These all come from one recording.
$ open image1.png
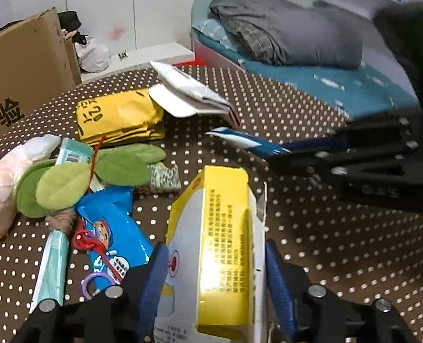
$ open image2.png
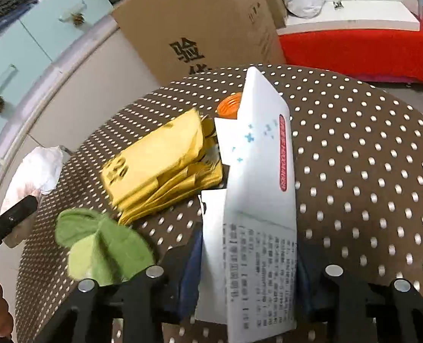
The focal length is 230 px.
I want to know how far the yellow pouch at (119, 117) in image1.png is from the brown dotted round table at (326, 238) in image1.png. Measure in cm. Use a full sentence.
The vector from the yellow pouch at (119, 117) in image1.png to the brown dotted round table at (326, 238) in image1.png has a length of 20.4 cm.
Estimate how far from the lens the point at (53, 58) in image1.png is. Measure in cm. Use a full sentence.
The point at (53, 58) in image1.png has a depth from the camera of 55.4 cm.
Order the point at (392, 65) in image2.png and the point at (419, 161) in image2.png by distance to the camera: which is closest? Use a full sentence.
Of the point at (392, 65) in image2.png and the point at (419, 161) in image2.png, the camera is closer to the point at (419, 161) in image2.png.
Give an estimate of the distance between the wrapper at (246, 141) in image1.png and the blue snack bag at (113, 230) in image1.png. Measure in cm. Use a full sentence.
The Euclidean distance from the wrapper at (246, 141) in image1.png to the blue snack bag at (113, 230) in image1.png measures 12.2 cm.
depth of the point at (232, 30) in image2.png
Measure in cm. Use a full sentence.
The estimated depth of the point at (232, 30) in image2.png from the camera is 60.8 cm.
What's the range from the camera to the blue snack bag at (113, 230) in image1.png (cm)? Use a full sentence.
The camera's distance to the blue snack bag at (113, 230) in image1.png comes out to 14.2 cm.
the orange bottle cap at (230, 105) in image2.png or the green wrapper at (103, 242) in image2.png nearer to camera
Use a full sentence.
Depth-wise, of the orange bottle cap at (230, 105) in image2.png and the green wrapper at (103, 242) in image2.png, the nearer is the green wrapper.
